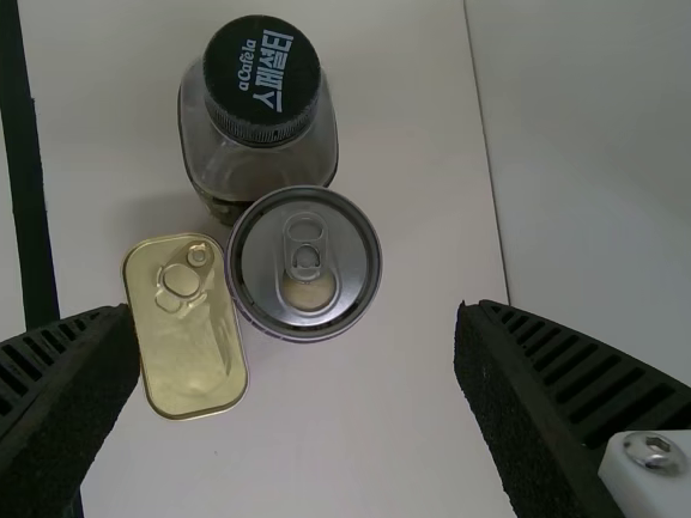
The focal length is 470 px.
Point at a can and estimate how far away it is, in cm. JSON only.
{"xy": [303, 254], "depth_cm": 16.4}
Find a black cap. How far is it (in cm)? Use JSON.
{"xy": [261, 62], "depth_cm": 15.2}
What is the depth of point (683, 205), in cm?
20.3
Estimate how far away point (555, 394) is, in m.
0.08
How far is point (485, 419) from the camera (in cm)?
9.8
